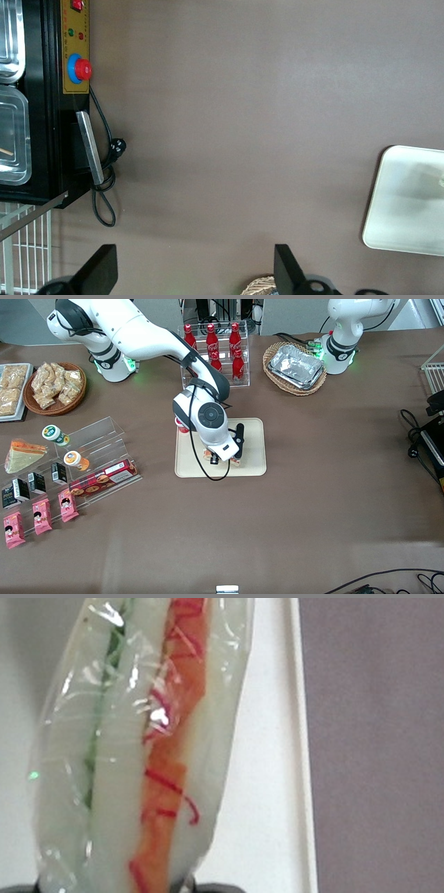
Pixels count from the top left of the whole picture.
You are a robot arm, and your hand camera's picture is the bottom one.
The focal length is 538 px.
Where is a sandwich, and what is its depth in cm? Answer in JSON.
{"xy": [139, 757], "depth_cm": 12.9}
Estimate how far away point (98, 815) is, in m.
0.121
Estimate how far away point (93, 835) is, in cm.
11.9
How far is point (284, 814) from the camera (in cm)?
25.1
